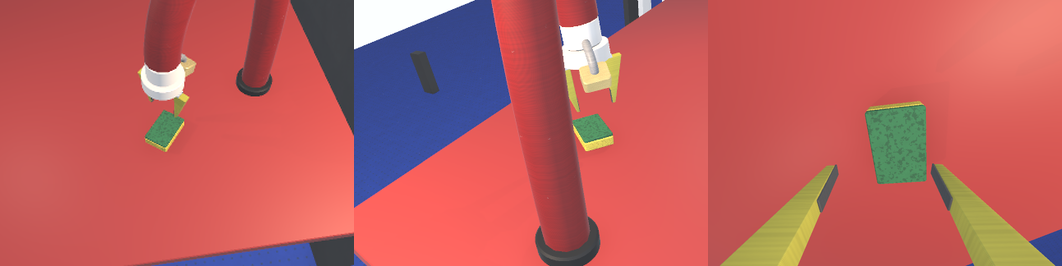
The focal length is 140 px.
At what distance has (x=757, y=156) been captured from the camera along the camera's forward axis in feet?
0.600

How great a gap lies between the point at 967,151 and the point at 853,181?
0.154 m

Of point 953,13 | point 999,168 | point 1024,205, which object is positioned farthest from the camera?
point 1024,205

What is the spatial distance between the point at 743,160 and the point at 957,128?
282 millimetres

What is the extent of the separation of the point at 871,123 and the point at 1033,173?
214 mm

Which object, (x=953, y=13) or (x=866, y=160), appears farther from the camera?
(x=866, y=160)

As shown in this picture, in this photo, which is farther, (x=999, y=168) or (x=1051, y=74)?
(x=999, y=168)

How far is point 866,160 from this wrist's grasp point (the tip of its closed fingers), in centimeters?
9.2

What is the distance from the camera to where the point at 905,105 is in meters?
0.133

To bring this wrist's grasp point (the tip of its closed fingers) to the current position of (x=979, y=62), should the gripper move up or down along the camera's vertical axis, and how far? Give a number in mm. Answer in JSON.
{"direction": "up", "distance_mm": 90}

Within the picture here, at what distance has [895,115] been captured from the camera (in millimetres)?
126

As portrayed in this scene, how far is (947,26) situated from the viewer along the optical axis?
11.9 cm

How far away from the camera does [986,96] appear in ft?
0.458

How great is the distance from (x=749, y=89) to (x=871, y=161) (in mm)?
158

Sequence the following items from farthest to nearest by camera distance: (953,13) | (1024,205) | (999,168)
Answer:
(1024,205) > (999,168) > (953,13)

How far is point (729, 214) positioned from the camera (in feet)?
0.764

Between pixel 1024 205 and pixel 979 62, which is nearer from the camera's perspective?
pixel 979 62

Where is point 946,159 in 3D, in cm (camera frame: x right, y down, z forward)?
(7.7, 3.3, 17.1)

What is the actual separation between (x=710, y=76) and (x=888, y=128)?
0.198m

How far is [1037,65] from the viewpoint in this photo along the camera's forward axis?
127mm

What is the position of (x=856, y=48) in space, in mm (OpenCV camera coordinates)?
(-27, -80, 129)

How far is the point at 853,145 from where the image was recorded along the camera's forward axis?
0.556 ft

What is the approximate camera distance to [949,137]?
159mm

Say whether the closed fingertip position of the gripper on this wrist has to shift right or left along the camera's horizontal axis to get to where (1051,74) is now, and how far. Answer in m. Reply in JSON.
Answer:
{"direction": "right", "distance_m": 0.158}

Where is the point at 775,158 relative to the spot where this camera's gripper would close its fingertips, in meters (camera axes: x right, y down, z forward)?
(-0.146, 0.011, 0.094)

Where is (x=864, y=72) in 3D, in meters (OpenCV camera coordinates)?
(-0.021, -0.060, 0.137)

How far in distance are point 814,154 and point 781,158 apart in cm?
4.7
